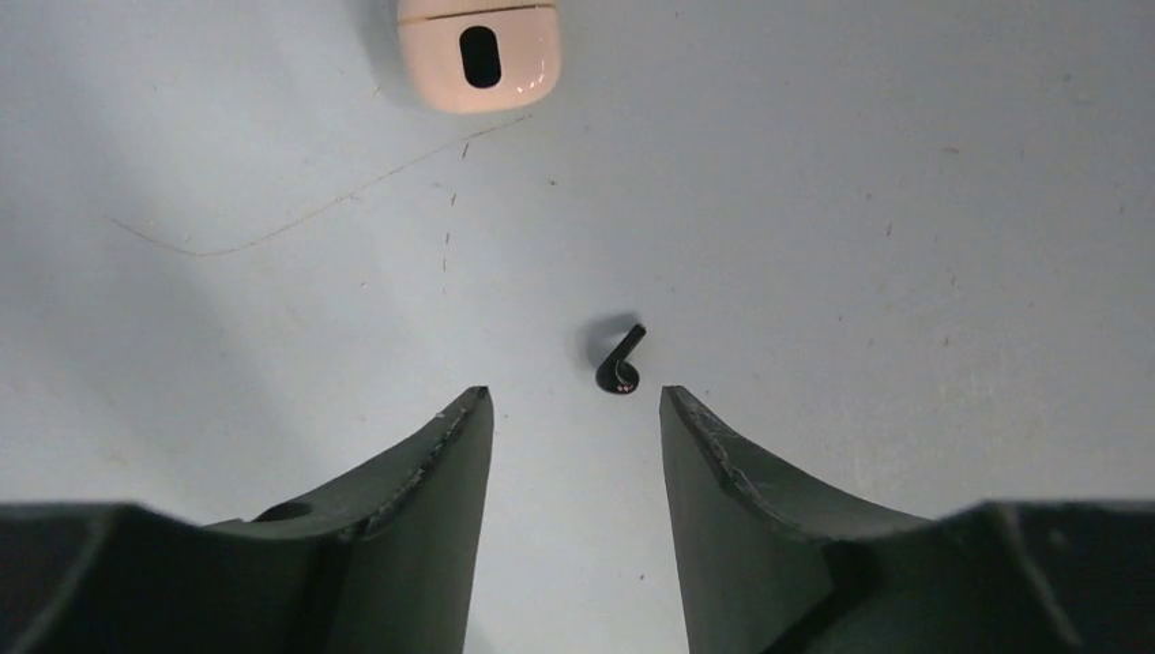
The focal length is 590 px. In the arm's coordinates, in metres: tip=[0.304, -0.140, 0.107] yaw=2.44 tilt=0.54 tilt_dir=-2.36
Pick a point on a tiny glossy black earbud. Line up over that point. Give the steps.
Tiny glossy black earbud: at (619, 378)
Going straight down, the gripper lands at: (564, 295)
Error right in the image ≈ 0.023 m
Error up in the image ≈ -0.036 m
Image right, in the arm's axes = (cos(yaw), sin(yaw)) = (cos(2.44), sin(2.44)) = (-0.764, 0.645)
Image up, in the arm's axes = (-sin(yaw), cos(yaw)) = (-0.645, -0.764)
Move = error right × image right + error up × image up = 0.023 × (-0.764, 0.645) + (-0.036) × (-0.645, -0.764) = (0.006, 0.042) m
New position = tip + move = (0.304, -0.140) + (0.006, 0.042) = (0.310, -0.098) m
Length of the move = √(0.006² + 0.042²) = 0.042 m
Already lined up (within 0.02 m)? 0.042 ≥ 0.02, so no
